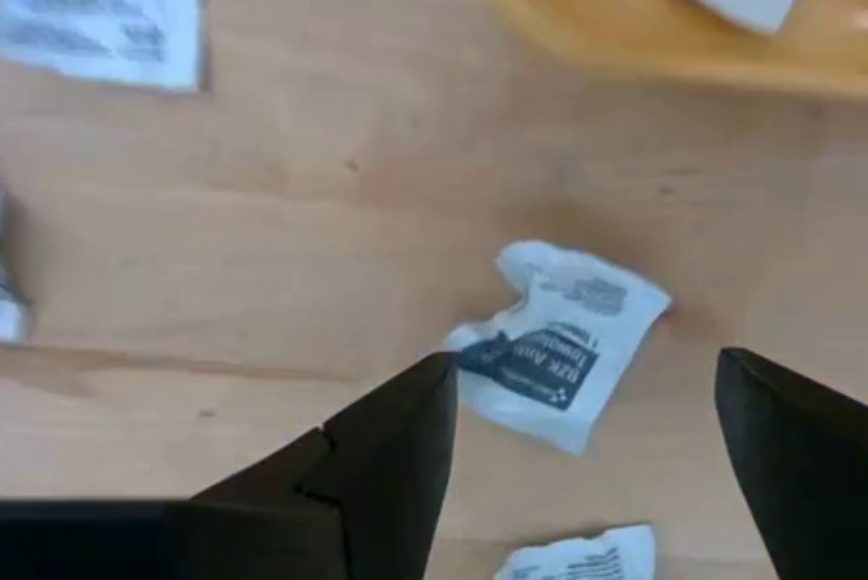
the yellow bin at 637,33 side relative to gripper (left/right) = right
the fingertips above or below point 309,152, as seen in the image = below
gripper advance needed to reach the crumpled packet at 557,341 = 4 cm
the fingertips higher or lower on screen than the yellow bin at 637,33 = lower
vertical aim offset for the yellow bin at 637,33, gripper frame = up by 6 cm
